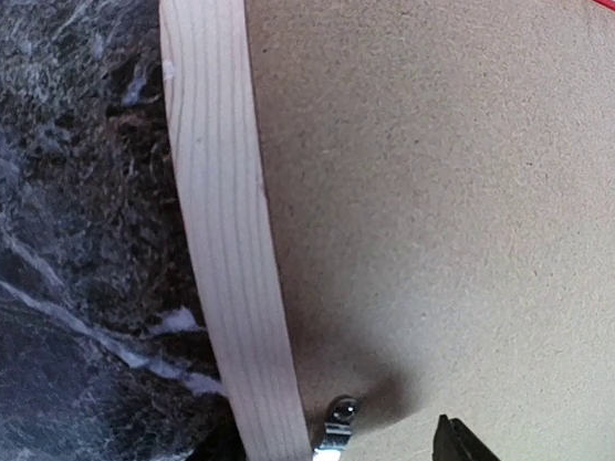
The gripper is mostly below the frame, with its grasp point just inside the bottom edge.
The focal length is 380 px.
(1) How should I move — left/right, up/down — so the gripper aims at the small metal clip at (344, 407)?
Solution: 0.1 centimetres to the right, 0.3 centimetres up
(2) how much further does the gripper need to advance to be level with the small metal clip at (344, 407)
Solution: approx. 1.0 centimetres
